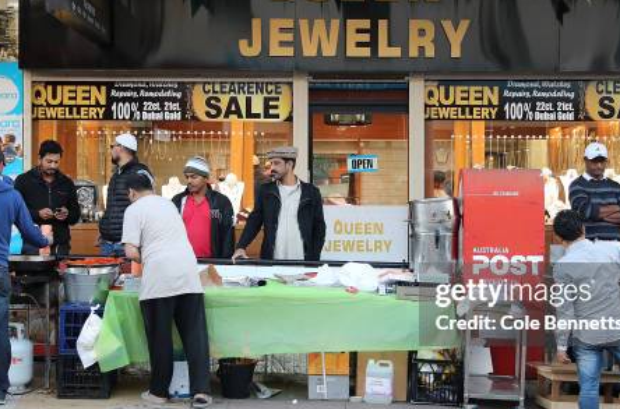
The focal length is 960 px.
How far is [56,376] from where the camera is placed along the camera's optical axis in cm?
775

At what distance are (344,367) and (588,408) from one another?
6.70 ft

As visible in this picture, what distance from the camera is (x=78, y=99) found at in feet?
37.7

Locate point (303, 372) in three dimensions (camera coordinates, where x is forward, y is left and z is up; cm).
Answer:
(863, 6, -151)

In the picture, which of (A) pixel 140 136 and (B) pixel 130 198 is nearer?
(B) pixel 130 198

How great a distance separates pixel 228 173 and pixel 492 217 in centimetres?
492

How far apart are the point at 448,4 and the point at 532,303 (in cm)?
496

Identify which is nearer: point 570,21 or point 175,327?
point 175,327

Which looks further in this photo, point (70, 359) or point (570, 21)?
point (570, 21)

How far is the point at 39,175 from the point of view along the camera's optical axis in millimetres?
9542

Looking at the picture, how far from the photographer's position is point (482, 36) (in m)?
11.2

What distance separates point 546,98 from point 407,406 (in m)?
5.17

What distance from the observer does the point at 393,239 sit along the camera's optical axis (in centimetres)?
953

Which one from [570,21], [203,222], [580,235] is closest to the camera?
[580,235]

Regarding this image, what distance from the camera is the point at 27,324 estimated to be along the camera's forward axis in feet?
27.6

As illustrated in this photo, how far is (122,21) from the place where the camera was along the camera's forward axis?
36.8 feet

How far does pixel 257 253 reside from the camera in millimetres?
11383

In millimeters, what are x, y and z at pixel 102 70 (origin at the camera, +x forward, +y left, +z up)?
(11380, 2434, 1574)

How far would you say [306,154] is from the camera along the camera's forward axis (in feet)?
37.4

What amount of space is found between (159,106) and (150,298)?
4560 mm

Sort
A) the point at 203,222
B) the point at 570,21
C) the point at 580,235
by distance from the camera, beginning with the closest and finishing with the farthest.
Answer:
the point at 580,235, the point at 203,222, the point at 570,21

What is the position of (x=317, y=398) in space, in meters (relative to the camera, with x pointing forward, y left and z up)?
(7.82, -0.06, -1.58)

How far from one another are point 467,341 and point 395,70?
4.78 meters
